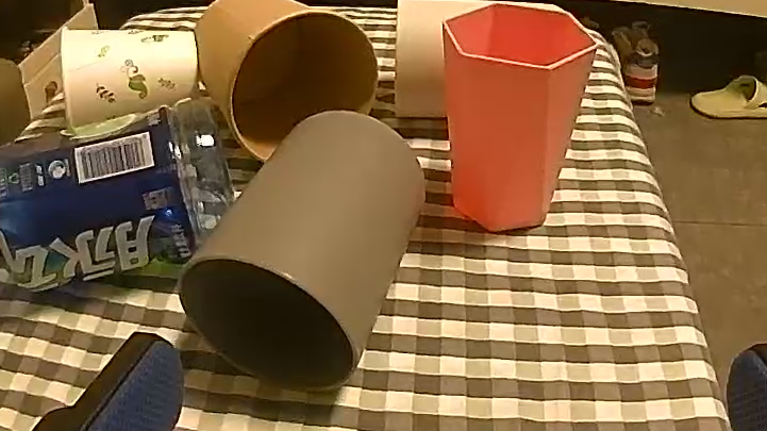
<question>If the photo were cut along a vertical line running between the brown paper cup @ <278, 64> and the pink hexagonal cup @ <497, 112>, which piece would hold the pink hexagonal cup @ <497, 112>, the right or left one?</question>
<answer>Right</answer>
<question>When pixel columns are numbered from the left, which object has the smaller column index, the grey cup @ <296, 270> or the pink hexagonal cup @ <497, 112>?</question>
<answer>The grey cup</answer>
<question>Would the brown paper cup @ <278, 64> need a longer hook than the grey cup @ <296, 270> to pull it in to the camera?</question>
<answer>Yes</answer>
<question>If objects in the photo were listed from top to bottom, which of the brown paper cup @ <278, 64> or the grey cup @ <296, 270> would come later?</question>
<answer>The grey cup</answer>
